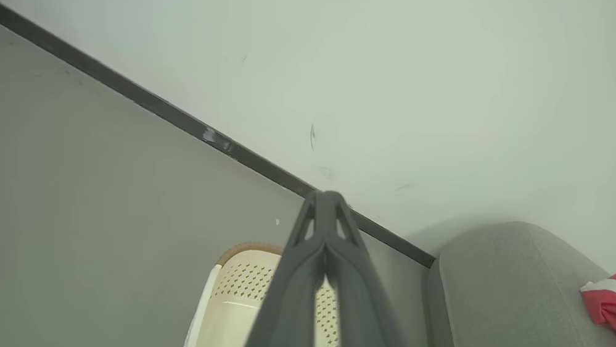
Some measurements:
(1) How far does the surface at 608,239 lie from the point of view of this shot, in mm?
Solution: The surface at 608,239 appears at a camera distance of 665 millimetres.
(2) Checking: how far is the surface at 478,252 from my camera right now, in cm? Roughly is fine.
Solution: In camera coordinates, the surface at 478,252 has a depth of 64 centimetres.
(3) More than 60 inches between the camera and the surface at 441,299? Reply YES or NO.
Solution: NO
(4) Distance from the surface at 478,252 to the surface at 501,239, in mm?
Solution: The surface at 501,239 and the surface at 478,252 are 56 millimetres apart.
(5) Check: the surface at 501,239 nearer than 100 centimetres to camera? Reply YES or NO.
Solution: YES
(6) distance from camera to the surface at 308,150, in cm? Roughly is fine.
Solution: The camera sees the surface at 308,150 at a depth of 69 centimetres.
